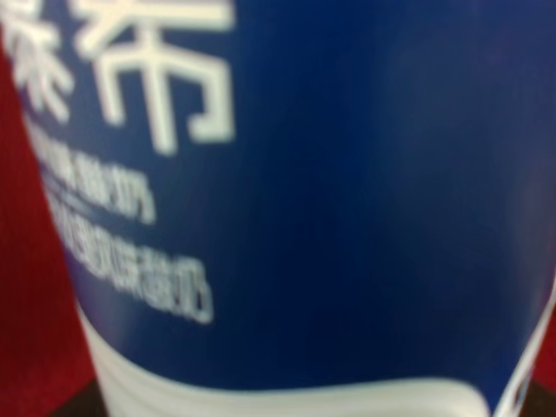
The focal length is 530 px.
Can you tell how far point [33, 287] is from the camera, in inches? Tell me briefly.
The range from the camera to point [33, 287] is 11.5 inches.
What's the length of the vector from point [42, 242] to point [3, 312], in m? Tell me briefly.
Measured point to point, point [42, 242] and point [3, 312] are 0.042 meters apart.
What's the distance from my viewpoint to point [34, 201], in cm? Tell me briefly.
Point [34, 201] sits 29.5 centimeters from the camera.
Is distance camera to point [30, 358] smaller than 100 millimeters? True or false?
false
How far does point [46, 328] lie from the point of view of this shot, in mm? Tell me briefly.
From the lens, point [46, 328] is about 291 millimeters away.
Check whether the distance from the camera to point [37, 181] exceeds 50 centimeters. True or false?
false
